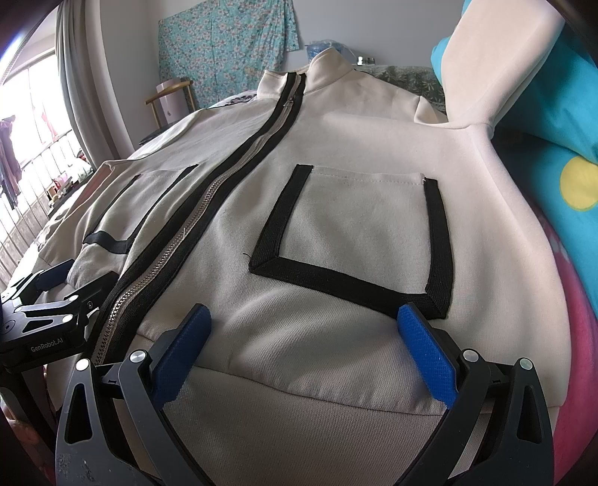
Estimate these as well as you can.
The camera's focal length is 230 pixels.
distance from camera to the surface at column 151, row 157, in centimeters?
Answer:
22.8
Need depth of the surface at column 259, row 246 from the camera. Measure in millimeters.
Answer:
117
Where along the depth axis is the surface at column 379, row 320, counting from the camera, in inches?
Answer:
3.6
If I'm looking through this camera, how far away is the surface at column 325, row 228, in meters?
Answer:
0.121
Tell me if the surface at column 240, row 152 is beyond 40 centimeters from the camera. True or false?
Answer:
False
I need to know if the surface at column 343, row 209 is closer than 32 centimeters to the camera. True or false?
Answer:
True
